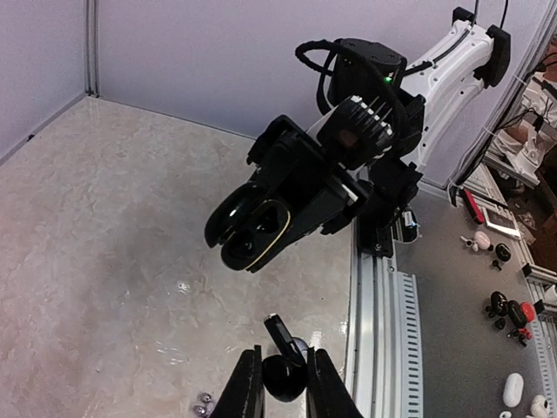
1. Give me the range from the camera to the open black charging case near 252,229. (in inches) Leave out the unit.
7.3
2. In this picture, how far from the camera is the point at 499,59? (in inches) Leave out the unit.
14.1
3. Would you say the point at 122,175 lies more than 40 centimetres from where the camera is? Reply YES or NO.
YES
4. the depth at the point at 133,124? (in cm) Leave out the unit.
61.7
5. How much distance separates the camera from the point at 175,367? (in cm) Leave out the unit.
31.9
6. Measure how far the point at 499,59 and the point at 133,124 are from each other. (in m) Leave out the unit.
0.722
